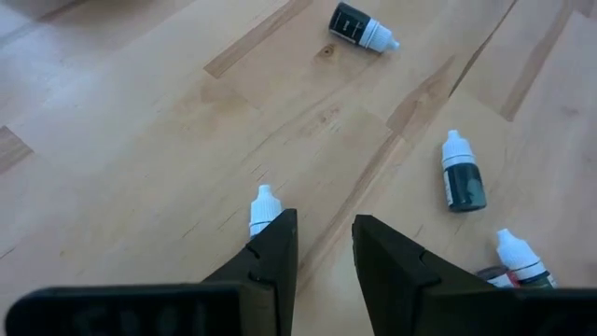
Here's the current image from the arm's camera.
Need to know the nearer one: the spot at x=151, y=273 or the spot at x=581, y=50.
The spot at x=151, y=273

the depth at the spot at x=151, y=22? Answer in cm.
19.3 cm

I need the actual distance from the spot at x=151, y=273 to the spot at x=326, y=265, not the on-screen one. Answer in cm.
8.4 cm

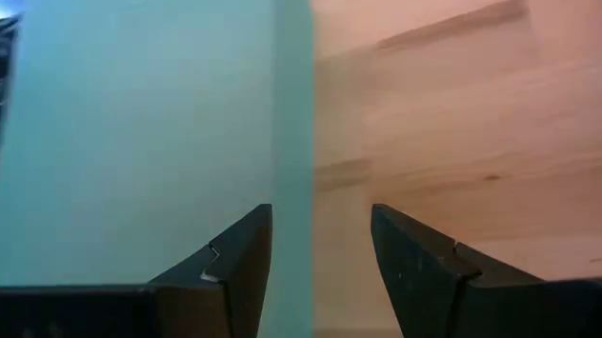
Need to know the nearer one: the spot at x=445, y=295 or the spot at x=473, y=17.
The spot at x=445, y=295

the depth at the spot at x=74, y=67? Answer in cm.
19.1 cm

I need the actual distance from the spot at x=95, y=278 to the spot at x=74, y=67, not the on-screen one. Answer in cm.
13.0 cm

